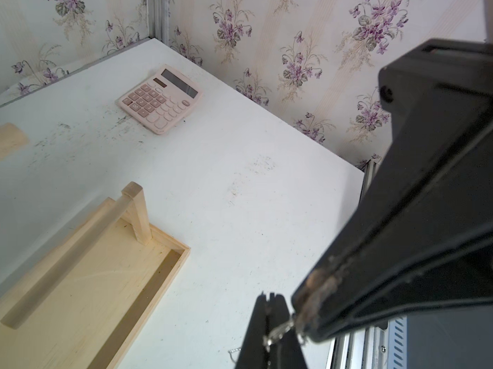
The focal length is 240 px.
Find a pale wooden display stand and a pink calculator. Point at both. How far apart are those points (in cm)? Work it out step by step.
Pale wooden display stand: pixel (57, 333), depth ≈ 29.5 cm
Pink calculator: pixel (164, 97), depth ≈ 53.5 cm
Difference in the image plane ≈ 35.0 cm
Depth difference = 53.5 − 29.5 = 24.0 cm
Straight-line distance = √(difference in the image plane² + depth difference²) = √(35.0² + 24.0²) = 42.4 cm
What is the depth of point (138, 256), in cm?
37.0
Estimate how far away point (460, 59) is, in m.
0.081
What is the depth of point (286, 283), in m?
0.430
